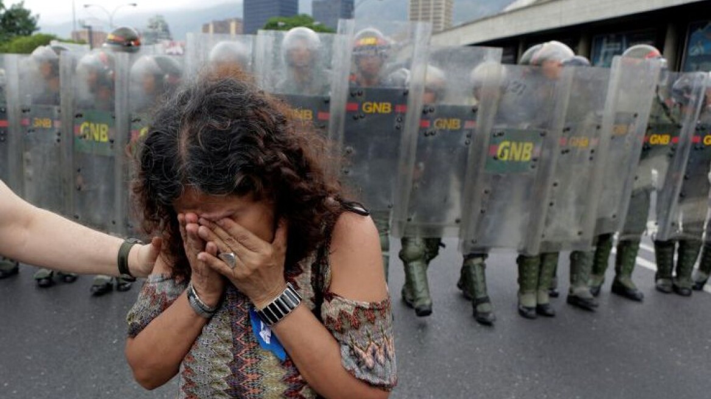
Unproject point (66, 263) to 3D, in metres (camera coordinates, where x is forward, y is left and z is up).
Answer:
(1.54, 0.83, -0.18)

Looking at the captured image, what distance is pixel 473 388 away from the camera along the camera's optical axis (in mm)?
3062

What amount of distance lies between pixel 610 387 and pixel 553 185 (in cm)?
140

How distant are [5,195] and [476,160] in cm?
293

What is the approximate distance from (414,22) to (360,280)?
273cm

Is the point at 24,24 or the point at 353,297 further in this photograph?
the point at 24,24

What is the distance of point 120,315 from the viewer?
3791mm

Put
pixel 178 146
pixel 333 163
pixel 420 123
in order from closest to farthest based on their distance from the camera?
pixel 178 146 < pixel 333 163 < pixel 420 123

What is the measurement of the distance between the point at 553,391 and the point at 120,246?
257 cm

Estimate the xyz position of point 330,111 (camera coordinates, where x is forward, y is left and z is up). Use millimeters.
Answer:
(3615, 166, 597)

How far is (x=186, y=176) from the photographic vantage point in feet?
3.37

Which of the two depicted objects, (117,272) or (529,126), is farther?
(529,126)

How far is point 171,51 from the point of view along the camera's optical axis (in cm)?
489

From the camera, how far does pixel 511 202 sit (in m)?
3.84

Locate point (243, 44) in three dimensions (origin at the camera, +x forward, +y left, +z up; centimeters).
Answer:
(361, 75, 105)

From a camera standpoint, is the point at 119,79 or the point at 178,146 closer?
the point at 178,146

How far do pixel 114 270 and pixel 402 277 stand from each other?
141 inches

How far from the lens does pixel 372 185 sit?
3.71 m

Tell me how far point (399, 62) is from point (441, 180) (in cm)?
87

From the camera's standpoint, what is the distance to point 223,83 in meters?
1.08

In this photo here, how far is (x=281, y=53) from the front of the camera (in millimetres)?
3590

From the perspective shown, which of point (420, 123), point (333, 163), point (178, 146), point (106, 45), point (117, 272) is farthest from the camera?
point (106, 45)

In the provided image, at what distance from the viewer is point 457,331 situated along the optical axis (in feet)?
12.5
